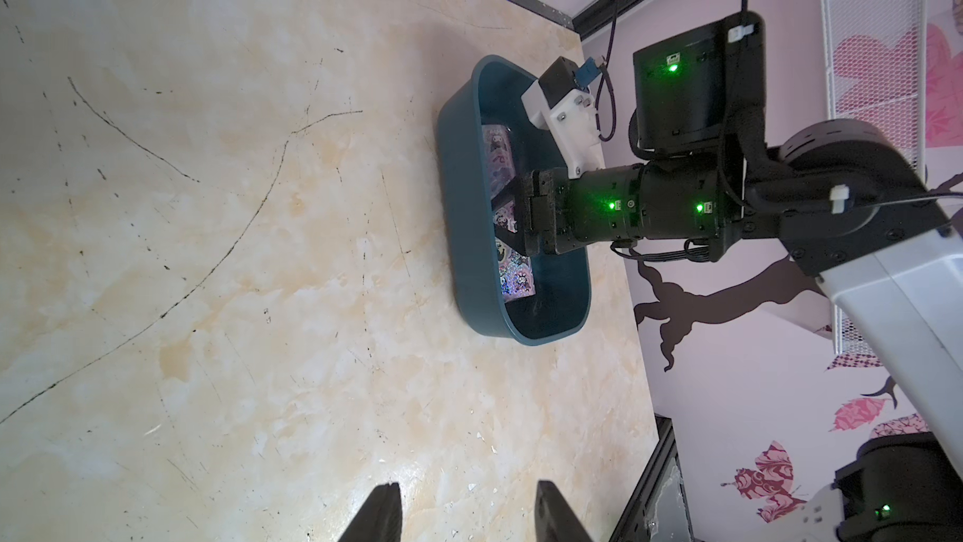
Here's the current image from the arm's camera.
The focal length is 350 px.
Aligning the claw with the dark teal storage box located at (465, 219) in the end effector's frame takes 0.5 centimetres to the right and 1.0 centimetres up.
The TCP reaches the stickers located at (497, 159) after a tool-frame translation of 4.2 centimetres to the right, 4.5 centimetres up and 35.2 centimetres forward.
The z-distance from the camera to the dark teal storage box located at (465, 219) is 30.7 centimetres.
